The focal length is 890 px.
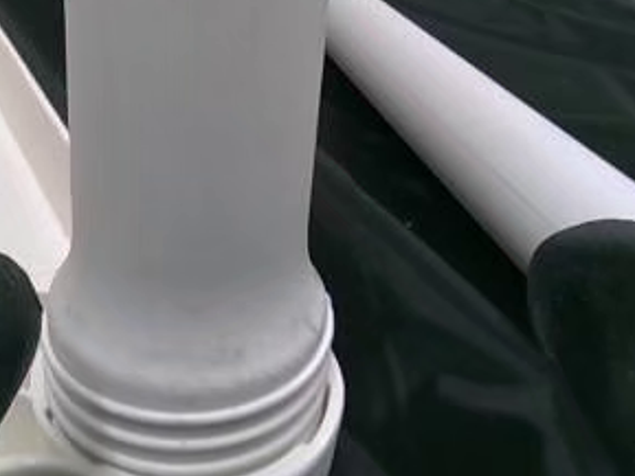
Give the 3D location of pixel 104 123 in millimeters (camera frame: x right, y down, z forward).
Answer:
(-26, -14, 105)

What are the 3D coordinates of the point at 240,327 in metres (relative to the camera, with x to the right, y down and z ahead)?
(-0.011, 0.012, 0.120)

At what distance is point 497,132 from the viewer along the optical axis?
0.831 ft

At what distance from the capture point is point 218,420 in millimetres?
121

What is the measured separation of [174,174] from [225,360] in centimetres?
2.8

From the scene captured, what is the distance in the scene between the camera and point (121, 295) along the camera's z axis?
4.61 inches

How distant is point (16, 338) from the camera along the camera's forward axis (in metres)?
0.092

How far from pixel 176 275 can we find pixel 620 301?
5.3cm

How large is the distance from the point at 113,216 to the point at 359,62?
233 mm

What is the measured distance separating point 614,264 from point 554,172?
5.55 inches

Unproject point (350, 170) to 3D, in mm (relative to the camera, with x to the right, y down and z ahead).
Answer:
(10, -22, 277)

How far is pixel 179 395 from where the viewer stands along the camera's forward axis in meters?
0.119

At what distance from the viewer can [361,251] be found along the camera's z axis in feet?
0.767

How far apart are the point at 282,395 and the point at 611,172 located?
134 mm

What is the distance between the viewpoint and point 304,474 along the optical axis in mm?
131

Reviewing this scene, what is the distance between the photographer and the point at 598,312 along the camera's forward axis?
3.71 inches

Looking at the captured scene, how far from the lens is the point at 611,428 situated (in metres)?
0.094
